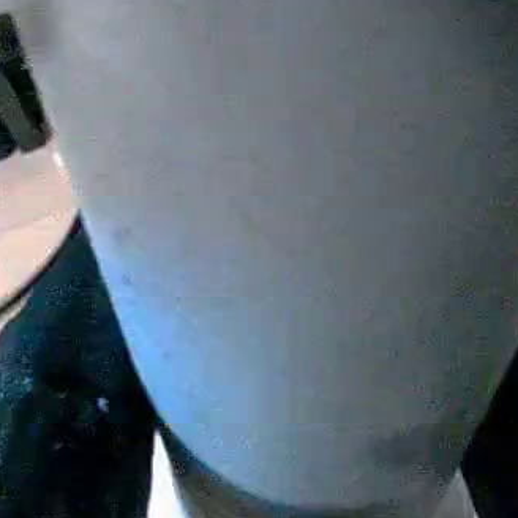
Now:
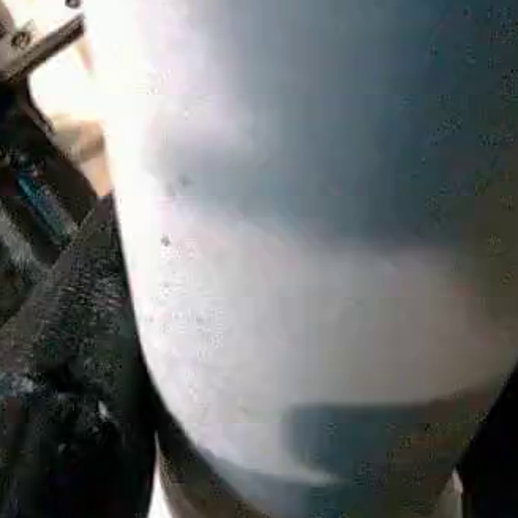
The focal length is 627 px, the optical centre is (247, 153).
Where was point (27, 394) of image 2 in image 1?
on the gripper
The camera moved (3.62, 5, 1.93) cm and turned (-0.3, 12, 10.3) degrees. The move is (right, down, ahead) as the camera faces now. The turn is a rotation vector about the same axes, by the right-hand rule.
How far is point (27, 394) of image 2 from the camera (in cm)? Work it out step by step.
Match in image 1: it moves with the camera, so can't triangulate
Depth by eye ≈ 6.6 cm
